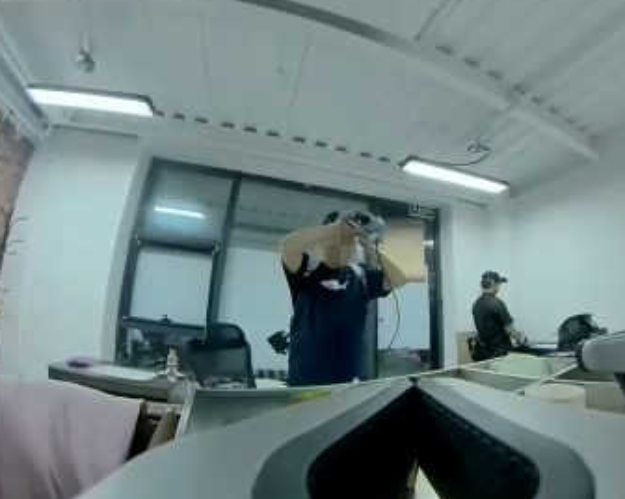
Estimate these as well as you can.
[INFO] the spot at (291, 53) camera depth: 6.4 ft.
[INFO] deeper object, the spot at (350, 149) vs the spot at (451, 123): The spot at (350, 149).
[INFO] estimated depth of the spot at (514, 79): 5.4 ft.
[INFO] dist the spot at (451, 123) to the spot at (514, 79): 2.5 ft.
